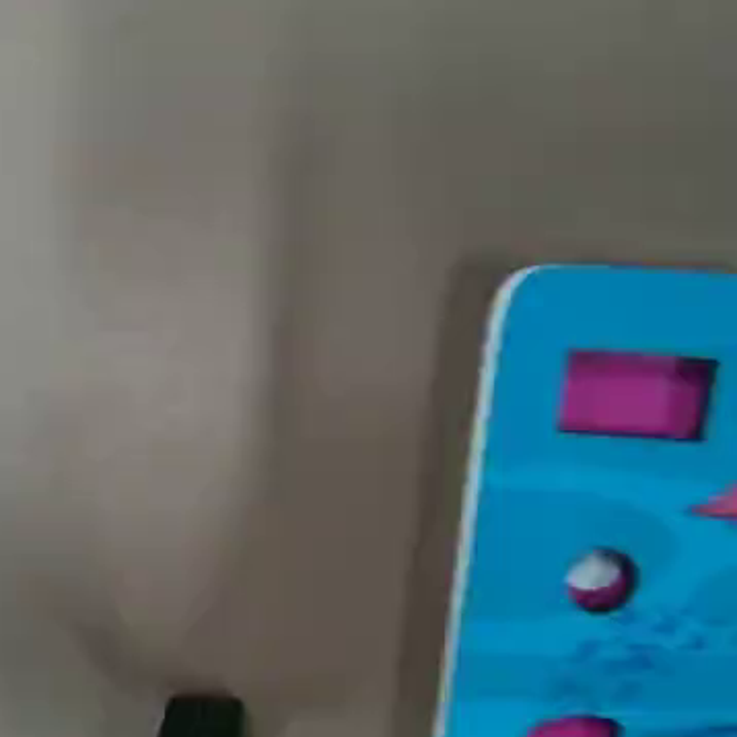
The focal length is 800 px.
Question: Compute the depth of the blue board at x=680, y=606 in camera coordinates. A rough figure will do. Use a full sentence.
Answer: The blue board at x=680, y=606 appears at a camera distance of 13 centimeters.

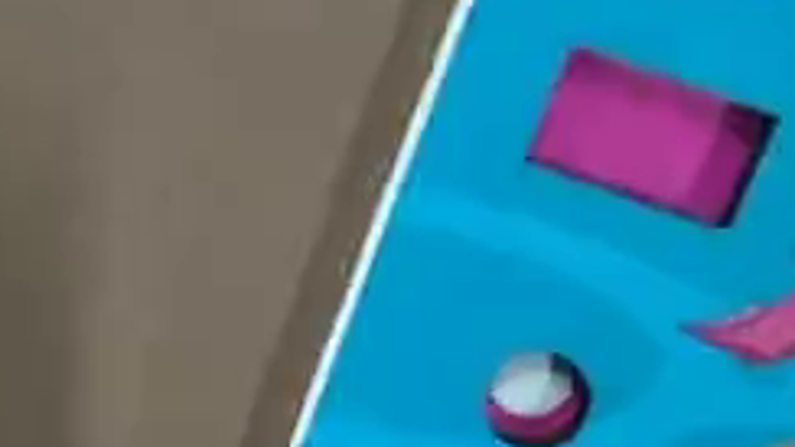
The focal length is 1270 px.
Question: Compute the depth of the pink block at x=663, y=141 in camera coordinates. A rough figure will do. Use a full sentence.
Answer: The pink block at x=663, y=141 appears at a camera distance of 15 centimeters.

